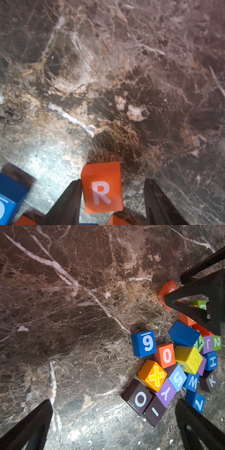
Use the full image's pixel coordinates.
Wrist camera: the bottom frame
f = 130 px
Is pixel 114,303 less than 0.12 meters away from where the picture was taken? nope
For the log: distance between pixel 108,395 and pixel 214,443? (in metres) Round it. 0.12 meters
How much distance lies between pixel 76,377 and pixel 19,435, point to point? (in metres) Round it. 0.08 meters
Can you measure pixel 136,418 to pixel 141,337? (in metres) Round it. 0.11 meters
Please report the distance between the lens and pixel 19,435. (in metres) Round it. 0.07 meters
What distance separates pixel 136,418 from the camera? (in metres) Round it. 0.18 meters
Of pixel 214,443 and pixel 108,395, which has the smaller depth? pixel 214,443
